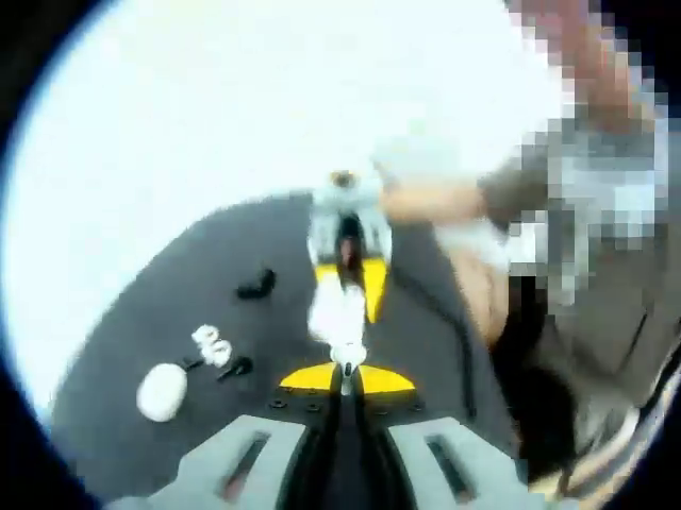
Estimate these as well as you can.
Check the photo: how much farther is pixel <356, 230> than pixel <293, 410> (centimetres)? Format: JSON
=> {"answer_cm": 19.5}
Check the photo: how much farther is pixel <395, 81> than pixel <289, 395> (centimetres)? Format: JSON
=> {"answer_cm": 43.5}
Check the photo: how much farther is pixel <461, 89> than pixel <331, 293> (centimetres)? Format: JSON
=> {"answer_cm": 32.5}
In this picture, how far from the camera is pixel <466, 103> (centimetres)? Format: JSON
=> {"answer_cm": 53.0}
